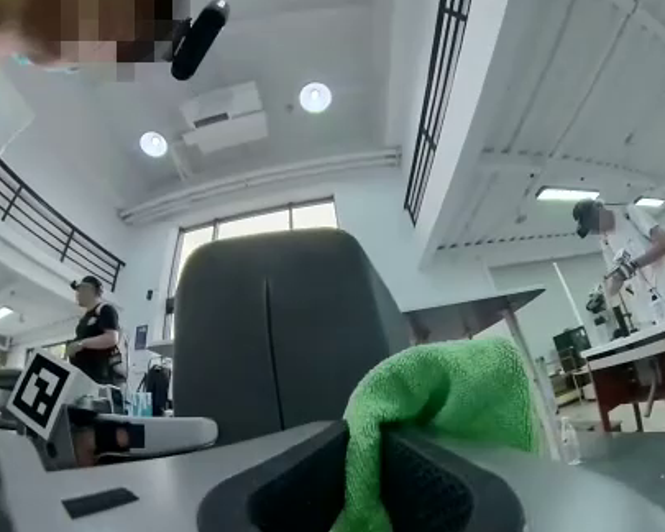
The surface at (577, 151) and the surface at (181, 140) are 6.34 meters apart.
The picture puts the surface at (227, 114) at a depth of 3.88 meters.
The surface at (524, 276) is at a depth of 3.72 meters.
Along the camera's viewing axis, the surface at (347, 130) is 4.83 meters out.
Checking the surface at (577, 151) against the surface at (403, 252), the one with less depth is the surface at (577, 151).
